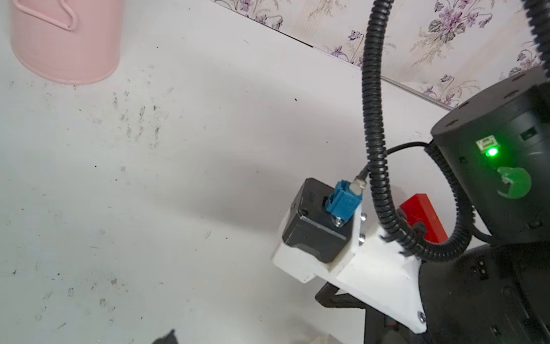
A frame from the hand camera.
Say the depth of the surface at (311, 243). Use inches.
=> 7.5 inches
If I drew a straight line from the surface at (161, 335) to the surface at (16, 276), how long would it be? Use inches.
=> 4.1 inches
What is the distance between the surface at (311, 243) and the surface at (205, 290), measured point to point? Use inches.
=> 5.3 inches
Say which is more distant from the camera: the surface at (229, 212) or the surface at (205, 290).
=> the surface at (229, 212)
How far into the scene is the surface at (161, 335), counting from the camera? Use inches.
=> 10.1 inches
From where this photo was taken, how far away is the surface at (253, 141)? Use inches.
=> 15.7 inches
